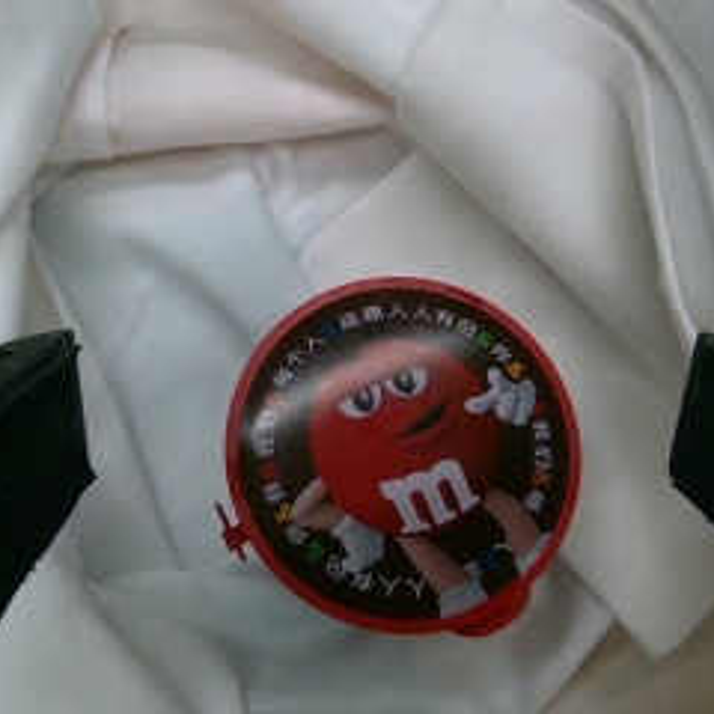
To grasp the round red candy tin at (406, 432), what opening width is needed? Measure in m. The width of the round red candy tin at (406, 432) is 0.063m.
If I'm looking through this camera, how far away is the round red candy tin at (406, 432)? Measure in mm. The distance between the lens and the round red candy tin at (406, 432) is 114mm.
